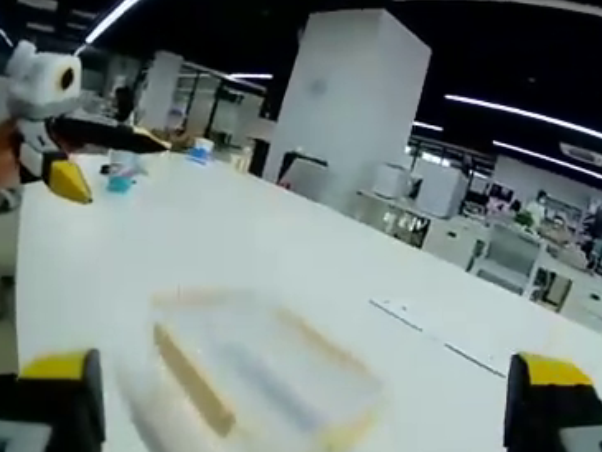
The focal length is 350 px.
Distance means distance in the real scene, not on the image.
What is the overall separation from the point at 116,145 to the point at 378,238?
1.022 m

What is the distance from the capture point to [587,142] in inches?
176.05

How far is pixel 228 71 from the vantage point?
5686 mm

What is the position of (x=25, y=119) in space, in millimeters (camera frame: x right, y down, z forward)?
(-265, -98, 244)

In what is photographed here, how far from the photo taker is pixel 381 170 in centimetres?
300.4

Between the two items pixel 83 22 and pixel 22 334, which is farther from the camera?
pixel 83 22

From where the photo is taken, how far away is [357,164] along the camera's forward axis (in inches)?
129.46

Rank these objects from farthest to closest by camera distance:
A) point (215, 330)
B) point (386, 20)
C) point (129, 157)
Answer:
point (386, 20) > point (129, 157) > point (215, 330)

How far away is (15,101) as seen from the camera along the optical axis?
0.234 metres

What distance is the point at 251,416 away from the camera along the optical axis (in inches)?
11.26

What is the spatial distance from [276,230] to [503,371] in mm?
674

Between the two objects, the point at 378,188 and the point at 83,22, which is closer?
the point at 378,188

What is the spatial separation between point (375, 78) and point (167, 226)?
299.3cm

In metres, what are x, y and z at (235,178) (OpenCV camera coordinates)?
(-0.309, -0.219, 1.600)

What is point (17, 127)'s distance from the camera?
0.767ft

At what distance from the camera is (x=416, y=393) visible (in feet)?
1.249

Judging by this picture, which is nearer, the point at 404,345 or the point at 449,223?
the point at 404,345

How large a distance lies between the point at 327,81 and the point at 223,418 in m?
3.585

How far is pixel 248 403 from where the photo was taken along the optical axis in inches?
11.92

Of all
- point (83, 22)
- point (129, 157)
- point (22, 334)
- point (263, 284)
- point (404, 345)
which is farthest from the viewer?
point (83, 22)

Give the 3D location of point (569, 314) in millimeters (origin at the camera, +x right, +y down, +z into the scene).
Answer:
(1748, 603, 1716)

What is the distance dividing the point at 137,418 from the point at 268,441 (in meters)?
0.113

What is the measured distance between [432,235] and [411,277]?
1.786 meters
